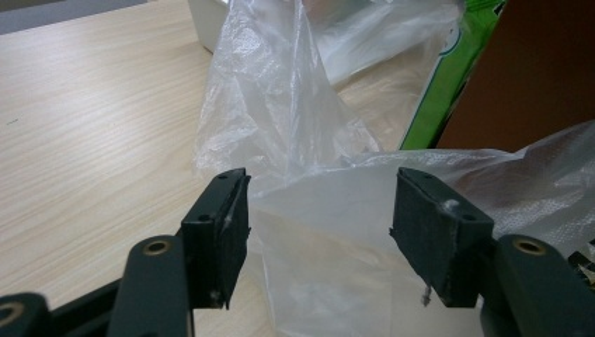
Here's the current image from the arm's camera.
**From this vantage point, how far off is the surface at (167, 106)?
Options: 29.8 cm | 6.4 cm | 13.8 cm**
29.8 cm

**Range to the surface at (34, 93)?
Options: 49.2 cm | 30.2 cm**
30.2 cm

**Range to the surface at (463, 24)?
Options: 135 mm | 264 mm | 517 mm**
135 mm

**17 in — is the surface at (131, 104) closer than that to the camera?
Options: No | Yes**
Yes

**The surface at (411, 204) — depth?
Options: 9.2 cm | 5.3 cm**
9.2 cm

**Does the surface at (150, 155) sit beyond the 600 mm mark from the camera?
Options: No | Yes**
No

